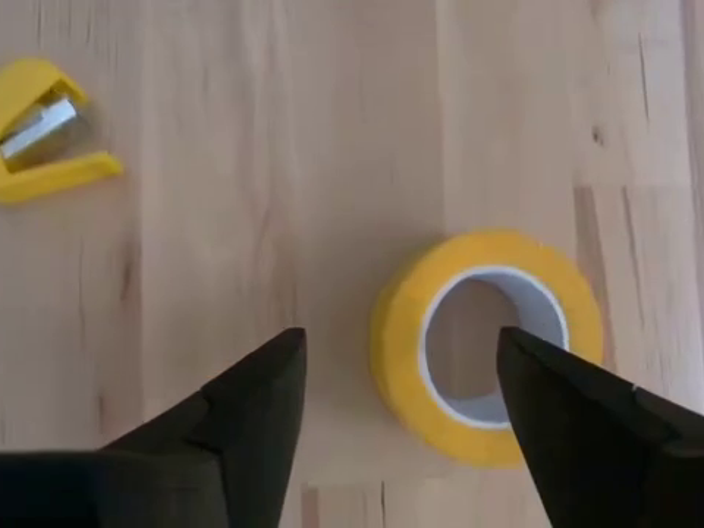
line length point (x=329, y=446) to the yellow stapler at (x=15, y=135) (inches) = 4.7
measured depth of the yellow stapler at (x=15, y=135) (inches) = 4.8
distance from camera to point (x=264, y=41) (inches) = 5.7
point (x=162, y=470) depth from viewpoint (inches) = 1.8
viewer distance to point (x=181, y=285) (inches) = 5.5
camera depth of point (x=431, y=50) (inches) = 6.0
